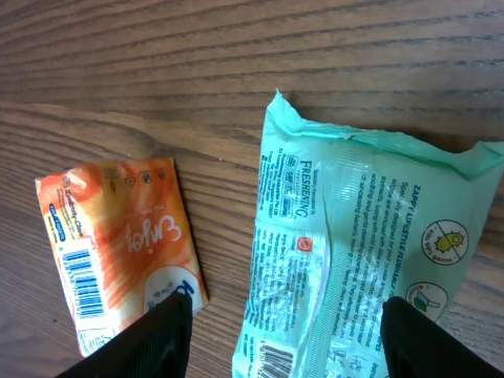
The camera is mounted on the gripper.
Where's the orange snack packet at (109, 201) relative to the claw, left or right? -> Left!
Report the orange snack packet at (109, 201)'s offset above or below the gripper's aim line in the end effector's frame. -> 1.3 cm up relative to the gripper axis.
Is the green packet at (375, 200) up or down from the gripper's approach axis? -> Move up.
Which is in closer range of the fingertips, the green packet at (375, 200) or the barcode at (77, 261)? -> The green packet is nearer.
